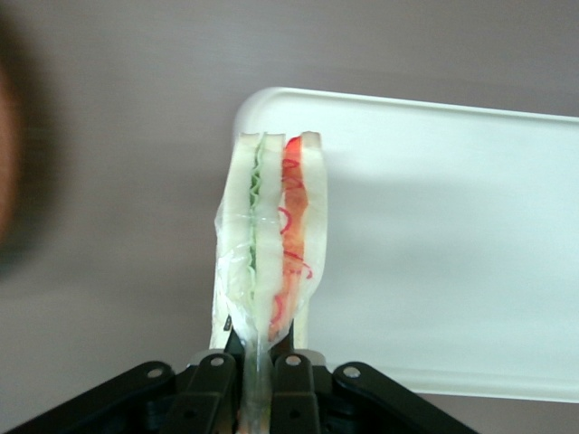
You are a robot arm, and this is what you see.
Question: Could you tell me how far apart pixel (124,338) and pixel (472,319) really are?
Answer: 33.1 centimetres.

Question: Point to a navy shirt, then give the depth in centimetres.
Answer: I can't see the navy shirt here.

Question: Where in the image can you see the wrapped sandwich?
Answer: (272,239)

